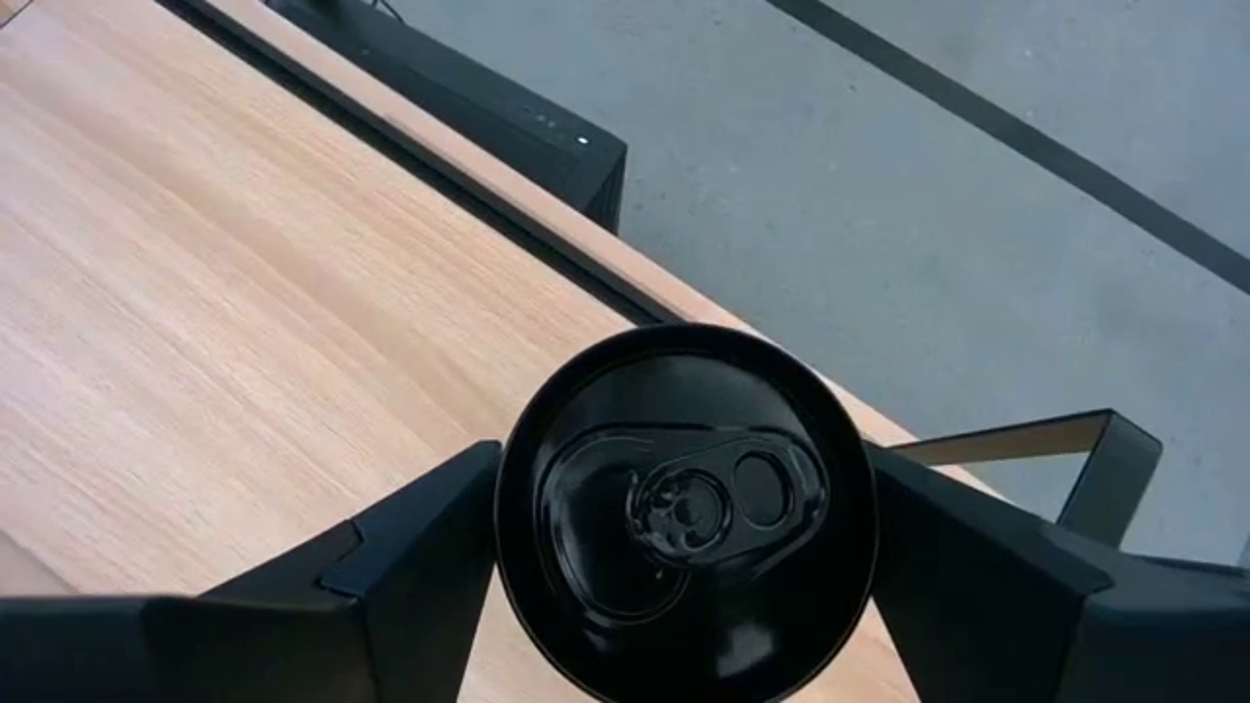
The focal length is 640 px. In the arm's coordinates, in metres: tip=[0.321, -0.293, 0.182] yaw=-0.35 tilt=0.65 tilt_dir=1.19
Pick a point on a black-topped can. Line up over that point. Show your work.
Black-topped can: at (684, 512)
Where the gripper would land: (681, 462)
Error right in the image ≈ -0.002 m
Error up in the image ≈ -0.009 m
Image right, in the arm's axes = (cos(yaw), sin(yaw)) = (cos(-0.35), sin(-0.35)) = (0.939, -0.343)
Image up, in the arm's axes = (-sin(yaw), cos(yaw)) = (0.343, 0.939)
Move = error right × image right + error up × image up = -0.002 × (0.939, -0.343) + (-0.009) × (0.343, 0.939) = (-0.005, -0.008) m
New position = tip + move = (0.321, -0.293) + (-0.005, -0.008) = (0.316, -0.301) m
Distance to move = √((-0.005)² + (-0.008)²) = 0.009 m
Lined up to begin with (within 0.02 m)? 0.009 < 0.02, so yes
